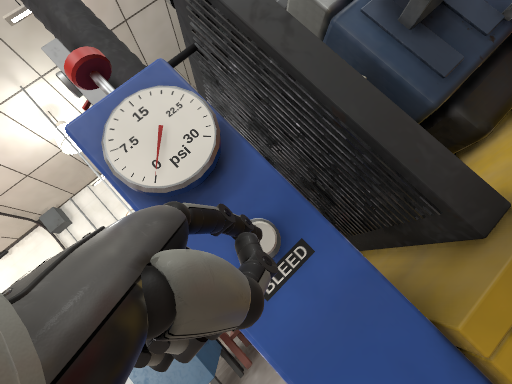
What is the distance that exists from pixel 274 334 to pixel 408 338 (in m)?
0.108

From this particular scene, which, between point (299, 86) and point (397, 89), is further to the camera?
point (397, 89)

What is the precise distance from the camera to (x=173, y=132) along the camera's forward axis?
0.776ft

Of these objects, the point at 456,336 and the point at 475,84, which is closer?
the point at 456,336

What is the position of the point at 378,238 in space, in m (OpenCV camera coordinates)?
(0.196, 0.074, 0.449)

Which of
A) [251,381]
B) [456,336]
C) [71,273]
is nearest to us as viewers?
[71,273]

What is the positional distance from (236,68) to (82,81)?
19.9 cm

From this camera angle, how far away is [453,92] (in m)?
0.485

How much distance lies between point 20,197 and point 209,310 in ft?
18.890

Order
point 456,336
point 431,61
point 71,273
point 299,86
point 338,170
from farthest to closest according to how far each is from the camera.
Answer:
1. point 431,61
2. point 338,170
3. point 299,86
4. point 456,336
5. point 71,273

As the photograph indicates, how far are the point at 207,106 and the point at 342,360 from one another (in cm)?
23.5

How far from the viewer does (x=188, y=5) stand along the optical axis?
0.386 meters

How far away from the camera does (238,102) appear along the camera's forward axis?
1.608 ft

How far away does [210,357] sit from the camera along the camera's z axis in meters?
1.728

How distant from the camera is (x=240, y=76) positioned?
410mm

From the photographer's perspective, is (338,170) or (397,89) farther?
(397,89)

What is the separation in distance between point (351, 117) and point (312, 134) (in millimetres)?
86

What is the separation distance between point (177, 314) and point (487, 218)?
31.7cm

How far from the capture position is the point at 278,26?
318 mm

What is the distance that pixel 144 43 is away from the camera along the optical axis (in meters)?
4.008

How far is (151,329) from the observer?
69mm

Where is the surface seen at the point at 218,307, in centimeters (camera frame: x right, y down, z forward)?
(-1.1, 3.3, 8.1)

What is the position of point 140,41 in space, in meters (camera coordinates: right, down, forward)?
(-1.622, -2.114, 3.934)
